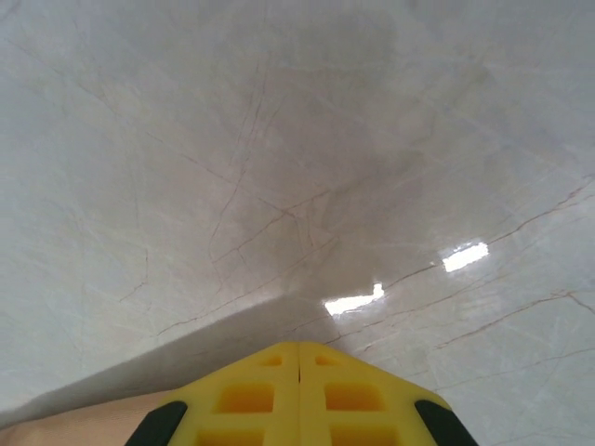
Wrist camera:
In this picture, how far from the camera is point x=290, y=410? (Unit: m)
0.06 metres

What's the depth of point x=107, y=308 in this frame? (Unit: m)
0.11 metres

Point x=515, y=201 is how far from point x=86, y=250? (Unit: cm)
12 centimetres

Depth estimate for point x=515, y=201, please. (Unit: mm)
91 millimetres

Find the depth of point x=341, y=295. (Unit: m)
0.11 metres

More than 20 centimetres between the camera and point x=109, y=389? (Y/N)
N

